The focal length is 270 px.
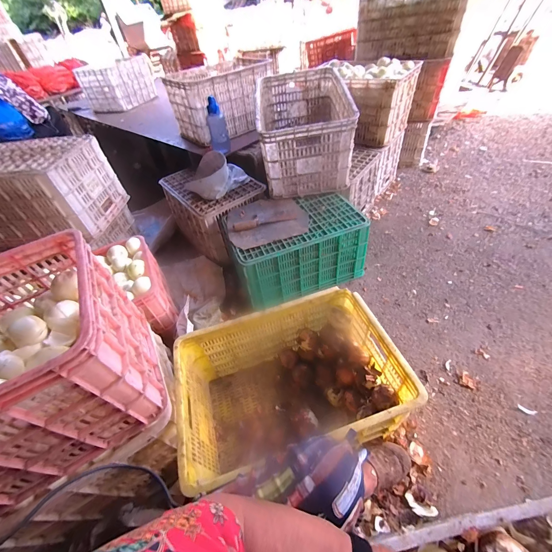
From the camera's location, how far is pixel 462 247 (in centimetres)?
125.6

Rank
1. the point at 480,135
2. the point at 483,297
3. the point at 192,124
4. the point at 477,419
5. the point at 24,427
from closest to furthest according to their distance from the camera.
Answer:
1. the point at 24,427
2. the point at 477,419
3. the point at 483,297
4. the point at 192,124
5. the point at 480,135

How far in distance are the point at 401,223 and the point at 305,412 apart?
1.107m

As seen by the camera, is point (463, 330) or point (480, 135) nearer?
point (463, 330)

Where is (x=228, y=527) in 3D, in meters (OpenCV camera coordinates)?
(-0.046, 0.243, 0.257)

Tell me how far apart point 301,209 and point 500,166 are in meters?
1.580

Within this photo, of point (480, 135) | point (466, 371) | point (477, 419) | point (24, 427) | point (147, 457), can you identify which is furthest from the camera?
point (480, 135)

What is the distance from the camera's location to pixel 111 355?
438 millimetres

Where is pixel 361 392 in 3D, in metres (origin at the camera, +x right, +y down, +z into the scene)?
(0.240, 0.326, 0.746)

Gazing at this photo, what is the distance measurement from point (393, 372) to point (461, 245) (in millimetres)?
930

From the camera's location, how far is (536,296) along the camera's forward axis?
1059 mm

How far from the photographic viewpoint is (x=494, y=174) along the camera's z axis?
66.51 inches

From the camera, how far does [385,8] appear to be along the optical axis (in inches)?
51.67

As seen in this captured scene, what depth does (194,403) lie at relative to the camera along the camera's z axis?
683 millimetres

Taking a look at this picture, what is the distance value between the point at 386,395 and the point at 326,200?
2.521 feet

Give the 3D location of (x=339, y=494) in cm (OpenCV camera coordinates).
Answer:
(7.5, 25.9, 31.5)

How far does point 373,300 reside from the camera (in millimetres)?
1067

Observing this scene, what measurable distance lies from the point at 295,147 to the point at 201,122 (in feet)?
2.051

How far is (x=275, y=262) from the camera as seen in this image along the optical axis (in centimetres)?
94.5

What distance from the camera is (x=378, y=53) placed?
1.445 m

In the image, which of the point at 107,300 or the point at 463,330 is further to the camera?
the point at 463,330

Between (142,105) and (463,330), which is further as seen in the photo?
(142,105)

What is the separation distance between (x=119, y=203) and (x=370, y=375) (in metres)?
1.217
